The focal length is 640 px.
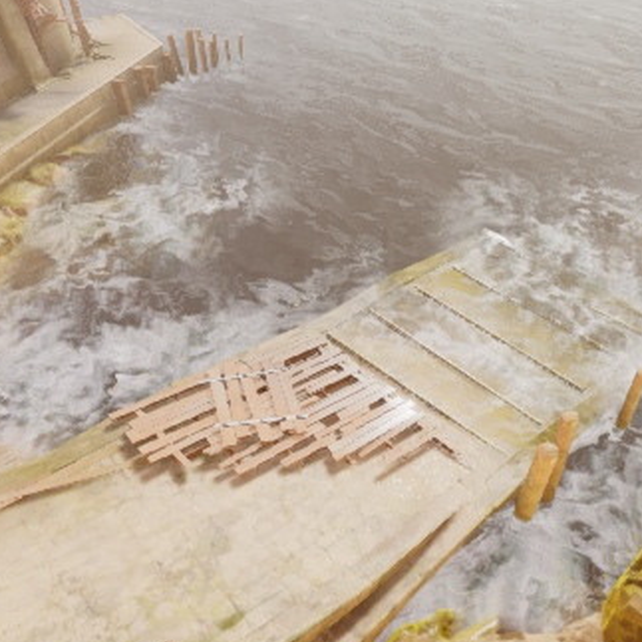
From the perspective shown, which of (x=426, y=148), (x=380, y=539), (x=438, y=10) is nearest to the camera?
(x=380, y=539)

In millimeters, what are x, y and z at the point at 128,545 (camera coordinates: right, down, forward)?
(-3119, 3745, 10973)

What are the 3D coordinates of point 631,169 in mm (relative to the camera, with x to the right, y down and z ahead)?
(12601, -6109, 24476)

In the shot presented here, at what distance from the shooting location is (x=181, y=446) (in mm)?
12682

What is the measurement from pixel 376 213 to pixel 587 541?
14.0m

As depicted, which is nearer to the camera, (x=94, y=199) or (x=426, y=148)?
(x=94, y=199)

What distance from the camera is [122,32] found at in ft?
108

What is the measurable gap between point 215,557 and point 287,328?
27.0ft

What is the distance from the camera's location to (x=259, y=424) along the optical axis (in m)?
13.2

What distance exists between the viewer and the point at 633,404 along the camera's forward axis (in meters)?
12.9

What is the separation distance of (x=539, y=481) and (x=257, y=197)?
16543mm

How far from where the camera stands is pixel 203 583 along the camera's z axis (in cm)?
1037

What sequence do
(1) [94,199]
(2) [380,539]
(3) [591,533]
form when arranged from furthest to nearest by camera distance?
(1) [94,199] → (3) [591,533] → (2) [380,539]

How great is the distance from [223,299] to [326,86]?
17.9 meters

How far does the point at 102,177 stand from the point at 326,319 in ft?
45.5

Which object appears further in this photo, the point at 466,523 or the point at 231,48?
the point at 231,48

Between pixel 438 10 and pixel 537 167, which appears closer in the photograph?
pixel 537 167

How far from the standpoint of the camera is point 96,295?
64.0 feet

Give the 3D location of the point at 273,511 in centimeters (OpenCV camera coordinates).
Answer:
(-80, 347, 1164)

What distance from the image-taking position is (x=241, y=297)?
1952cm

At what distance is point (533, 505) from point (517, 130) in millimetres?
20977

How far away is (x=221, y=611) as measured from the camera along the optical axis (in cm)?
998

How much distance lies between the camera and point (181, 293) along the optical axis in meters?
19.6
